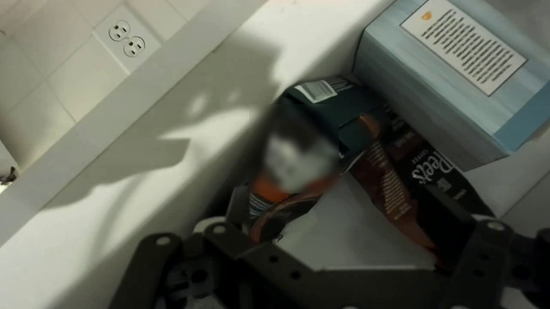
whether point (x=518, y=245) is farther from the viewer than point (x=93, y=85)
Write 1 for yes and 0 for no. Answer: 0
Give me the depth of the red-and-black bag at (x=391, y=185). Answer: 31.1 centimeters
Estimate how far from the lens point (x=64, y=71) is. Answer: 45.7 centimeters
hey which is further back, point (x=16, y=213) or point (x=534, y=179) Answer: Point (x=534, y=179)
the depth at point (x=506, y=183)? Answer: 34.9 centimeters
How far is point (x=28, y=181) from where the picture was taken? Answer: 13.1 centimeters
